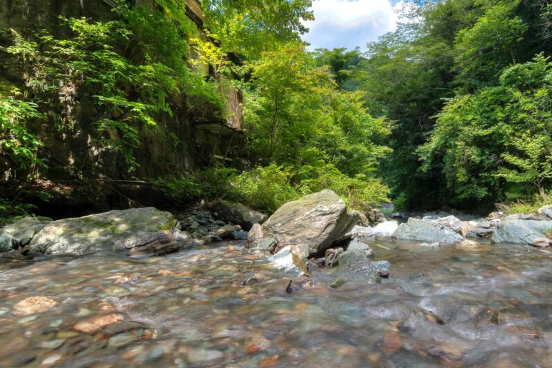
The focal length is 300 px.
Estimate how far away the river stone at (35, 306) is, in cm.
244.3
